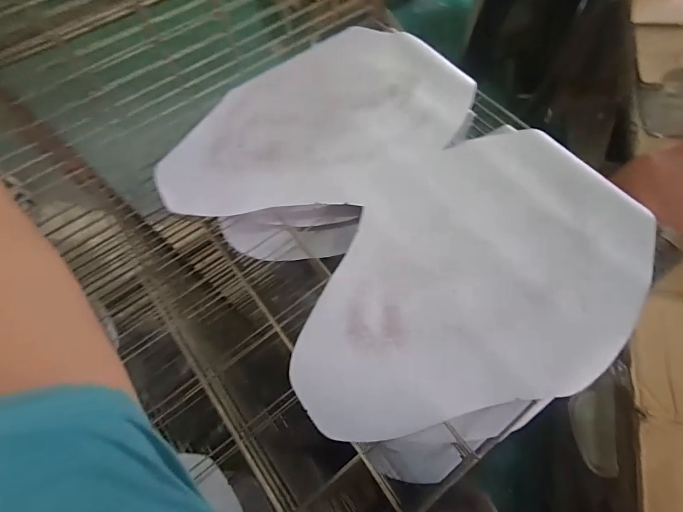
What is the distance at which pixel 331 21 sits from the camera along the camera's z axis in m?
0.701

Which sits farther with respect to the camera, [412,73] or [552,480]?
[552,480]

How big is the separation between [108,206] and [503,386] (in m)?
0.698

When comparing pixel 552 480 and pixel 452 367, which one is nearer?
pixel 452 367

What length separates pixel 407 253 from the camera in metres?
0.525

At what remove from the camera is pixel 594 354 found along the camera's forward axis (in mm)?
448

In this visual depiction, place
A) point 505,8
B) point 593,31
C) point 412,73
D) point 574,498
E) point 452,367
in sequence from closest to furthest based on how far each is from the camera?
point 452,367 → point 412,73 → point 574,498 → point 593,31 → point 505,8

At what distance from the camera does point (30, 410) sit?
0.226 m

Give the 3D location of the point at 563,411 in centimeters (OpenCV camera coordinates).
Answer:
(64.3, 44.8, 105.3)

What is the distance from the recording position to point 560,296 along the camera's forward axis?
0.469 meters

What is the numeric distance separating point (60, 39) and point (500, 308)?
2.037 feet

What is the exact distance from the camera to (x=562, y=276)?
47.1 centimetres

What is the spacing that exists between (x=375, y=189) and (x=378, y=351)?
248mm

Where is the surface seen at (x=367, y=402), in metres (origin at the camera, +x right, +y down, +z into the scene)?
(0.033, 0.174, 0.458)

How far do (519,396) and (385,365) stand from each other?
16.0cm

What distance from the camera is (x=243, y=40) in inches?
25.02

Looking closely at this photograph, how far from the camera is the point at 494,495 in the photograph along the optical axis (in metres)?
1.174

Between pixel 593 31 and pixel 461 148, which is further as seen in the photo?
pixel 593 31

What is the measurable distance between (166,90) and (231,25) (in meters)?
0.142

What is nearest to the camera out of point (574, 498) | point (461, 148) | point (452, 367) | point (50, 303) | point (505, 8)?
point (50, 303)

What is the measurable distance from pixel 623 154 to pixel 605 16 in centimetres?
62.2

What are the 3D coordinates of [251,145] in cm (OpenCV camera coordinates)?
(-14.3, -18.0, 65.5)

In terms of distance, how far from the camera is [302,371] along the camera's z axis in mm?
471
